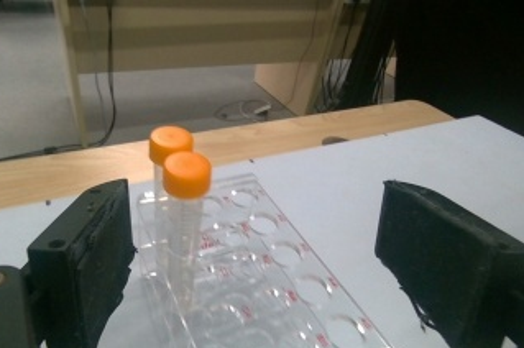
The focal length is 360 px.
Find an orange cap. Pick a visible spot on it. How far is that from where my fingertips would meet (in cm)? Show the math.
Where the fingertips would meet: at (249, 203), depth ≈ 11.2 cm
Orange cap: at (188, 166), depth ≈ 15.2 cm
Forward = object depth − fingertip depth = 15.2 − 11.2 = 4.0 cm
Right of the fingertips ≈ -2.2 cm
Down from the fingertips ≈ -1.5 cm
Distance = √(forward² + right² + down²) = √(4.0² + (-2.2)² + (-1.5)²) = 4.8 cm
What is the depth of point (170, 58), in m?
1.451
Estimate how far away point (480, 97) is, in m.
1.078
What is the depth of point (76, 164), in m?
0.377
